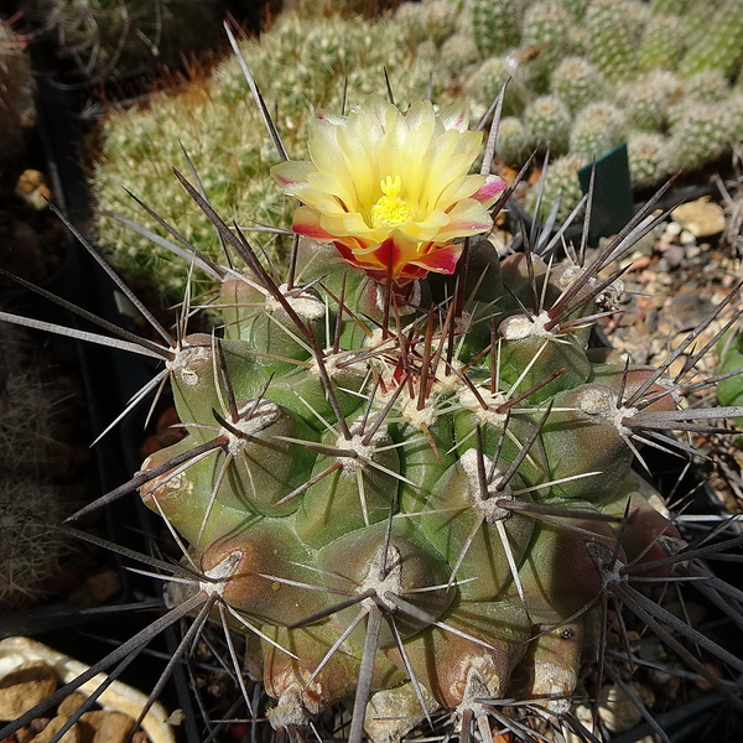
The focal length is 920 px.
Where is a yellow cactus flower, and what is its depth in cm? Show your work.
Position in the image: (393, 188)
Edges: (271, 171), (494, 201)
Size in pixels = √((494 - 271)² + (201 - 171)²) = 225 px
True size ≈ 4.2 cm
Distance = focal length · true size / size in pixels = 920 · 4.2 / 225 = 17.2 cm
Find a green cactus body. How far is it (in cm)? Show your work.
Position in the image: (408, 466)
Edges: (338, 119), (462, 713)
Size in pixels = √((462 - 338)² + (713 - 119)²) = 607 px
True size ≈ 12.0 cm
Distance = focal length · true size / size in pixels = 920 · 12.0 / 607 = 18.2 cm
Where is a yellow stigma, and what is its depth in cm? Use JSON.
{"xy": [390, 204], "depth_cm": 17.4}
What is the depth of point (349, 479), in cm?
17.4
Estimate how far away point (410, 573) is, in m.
0.169
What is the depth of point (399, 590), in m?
0.167
